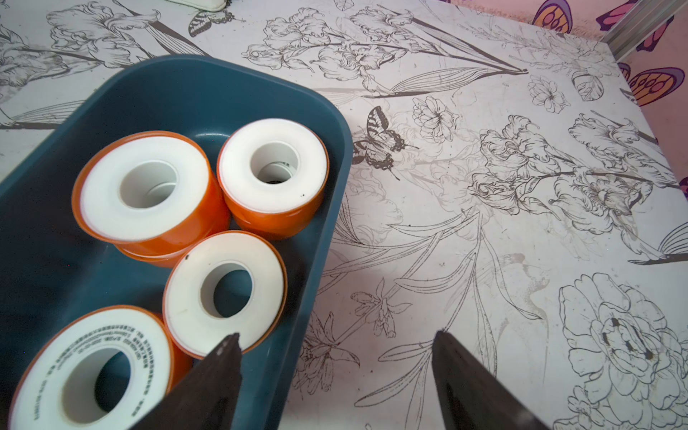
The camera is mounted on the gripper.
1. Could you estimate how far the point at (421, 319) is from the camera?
0.185m
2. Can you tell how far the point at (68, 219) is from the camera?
0.149m
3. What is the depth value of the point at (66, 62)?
0.242m
